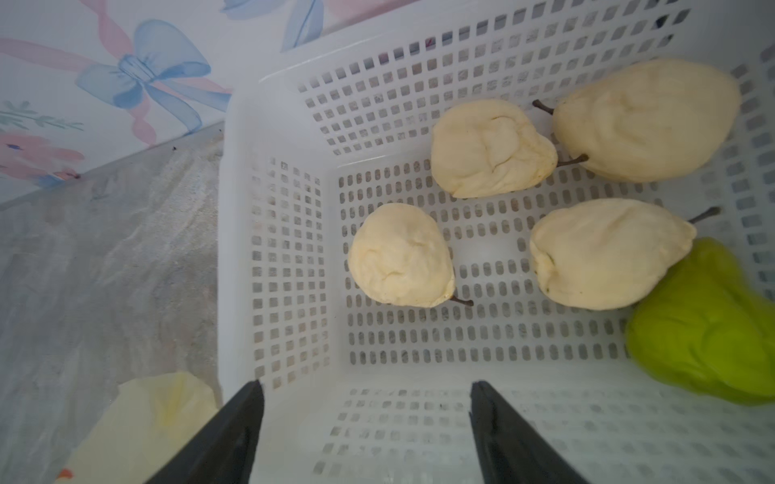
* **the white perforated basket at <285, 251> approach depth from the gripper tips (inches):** 5.0
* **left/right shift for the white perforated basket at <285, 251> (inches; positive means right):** -2.8
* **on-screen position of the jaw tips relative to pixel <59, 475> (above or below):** above
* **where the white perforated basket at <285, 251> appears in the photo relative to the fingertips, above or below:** above
